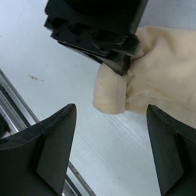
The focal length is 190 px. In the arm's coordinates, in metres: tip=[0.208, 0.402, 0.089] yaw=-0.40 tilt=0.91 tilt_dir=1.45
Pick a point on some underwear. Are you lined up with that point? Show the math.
Underwear: pixel (188, 78)
Spot straight below the gripper: (131, 96)
Gap right in the picture ~ 0.065 m
Gap up in the picture ~ 0.024 m
Picture right, in the arm's axes = (cos(yaw), sin(yaw)) = (cos(-0.40), sin(-0.40)) = (0.921, -0.389)
Picture up, in the arm's axes = (-sin(yaw), cos(yaw)) = (0.389, 0.921)
Move = gap right * picture right + gap up * picture up = 0.065 * (0.921, -0.389) + 0.024 * (0.389, 0.921) = (0.069, -0.003) m
Target = tip + move = (0.208, 0.402) + (0.069, -0.003) = (0.277, 0.399) m
Distance to move = sqrt(0.069**2 + (-0.003)**2) = 0.069 m
Lined up (within 0.02 m)? 0.069 >= 0.02, so no
